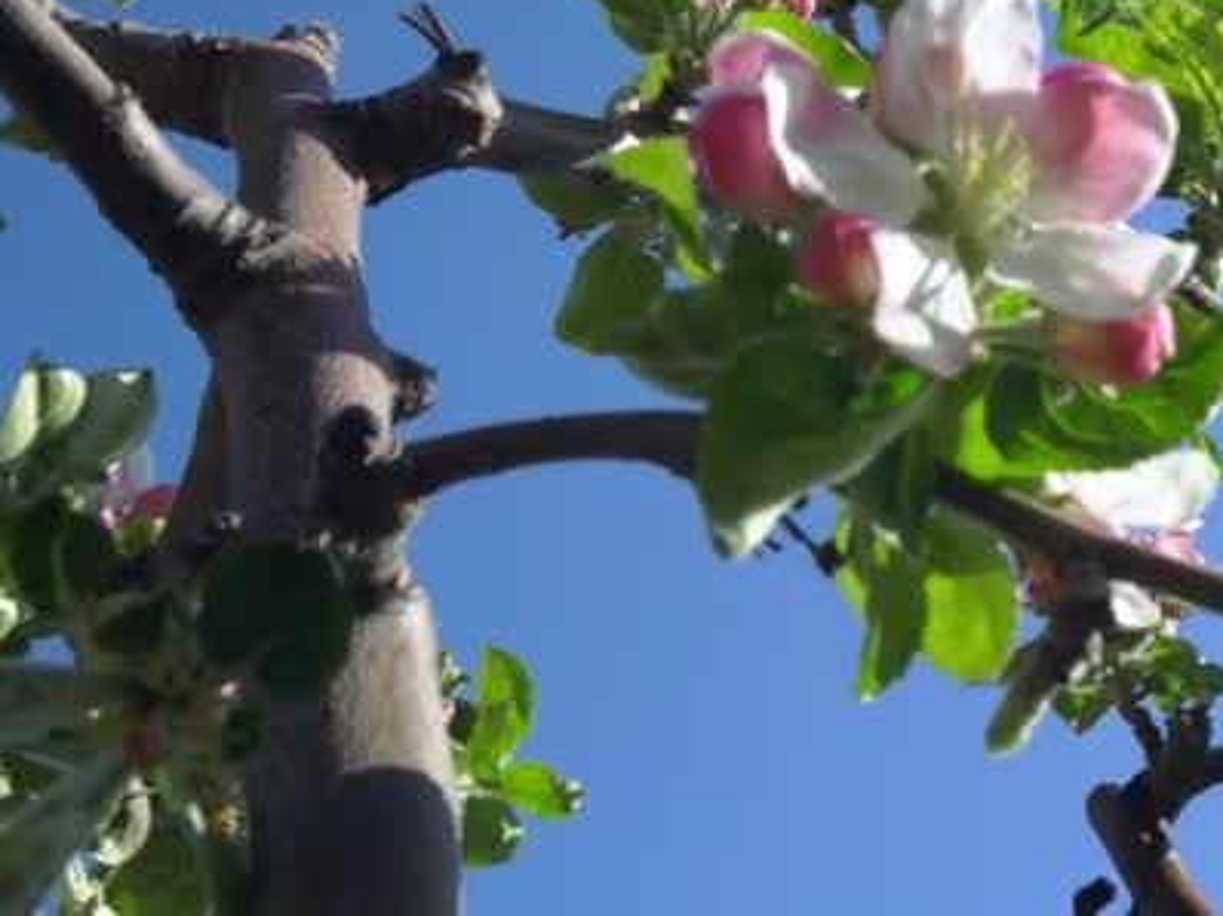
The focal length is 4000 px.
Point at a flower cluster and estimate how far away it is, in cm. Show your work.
Pixel: (960, 173)
Edge pixels: (714, 63), (1181, 278)
Size in pixels = sqrt((1181 - 714)^2 + (278 - 63)^2) = 514 px
Real size: about 7.6 cm
Depth = focal length * real size / size in pixels = 4000 * 7.6 / 514 = 59.1 cm
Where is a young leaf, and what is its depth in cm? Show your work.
Pixel: (791, 431)
Edge pixels: (702, 499), (904, 367)
Size in pixels = sqrt((904 - 702)^2 + (499 - 367)^2) = 241 px
Real size: about 3.4 cm
Depth = focal length * real size / size in pixels = 4000 * 3.4 / 241 = 56.4 cm
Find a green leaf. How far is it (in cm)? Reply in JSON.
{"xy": [1095, 416], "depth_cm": 59.7}
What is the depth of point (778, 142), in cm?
57.6
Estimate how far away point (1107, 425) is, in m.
0.598
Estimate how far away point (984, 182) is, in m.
0.594
